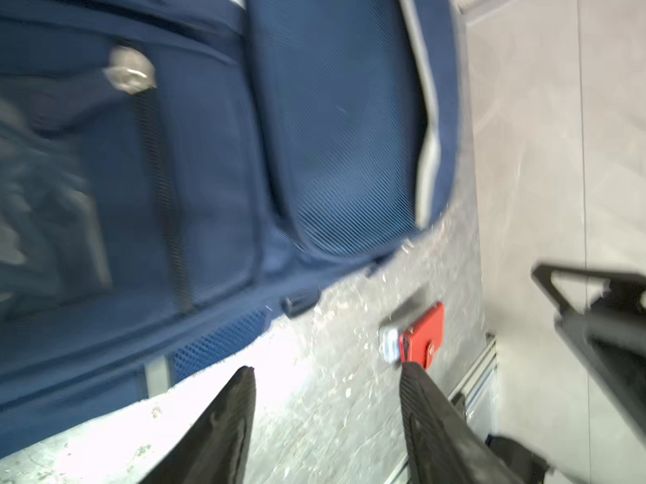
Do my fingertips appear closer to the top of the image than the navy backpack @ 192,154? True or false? false
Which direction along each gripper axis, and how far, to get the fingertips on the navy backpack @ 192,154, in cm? left: 6.1; up: 6.1; forward: 6.2
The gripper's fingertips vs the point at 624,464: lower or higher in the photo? higher
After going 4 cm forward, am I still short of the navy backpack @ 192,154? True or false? true
